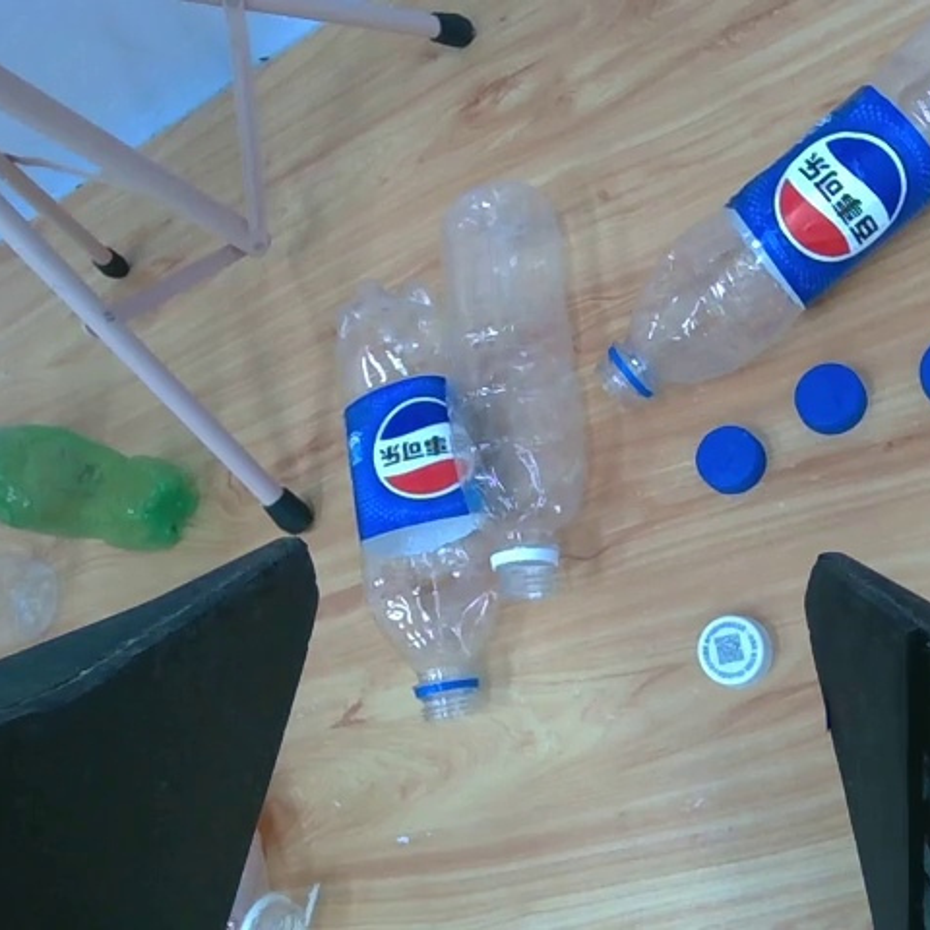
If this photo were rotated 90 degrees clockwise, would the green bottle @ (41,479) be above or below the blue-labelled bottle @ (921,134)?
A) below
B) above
B
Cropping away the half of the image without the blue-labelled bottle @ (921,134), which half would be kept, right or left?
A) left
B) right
B
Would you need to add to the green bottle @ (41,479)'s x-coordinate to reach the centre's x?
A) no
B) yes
B
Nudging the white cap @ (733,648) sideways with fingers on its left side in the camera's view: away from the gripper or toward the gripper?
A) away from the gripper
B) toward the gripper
A
